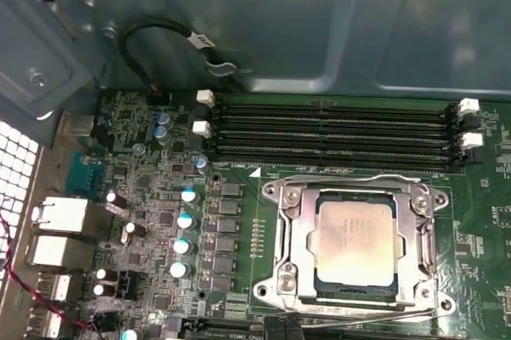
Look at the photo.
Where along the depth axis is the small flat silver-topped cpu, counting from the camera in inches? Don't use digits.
Seven inches
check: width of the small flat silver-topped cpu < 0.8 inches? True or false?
False
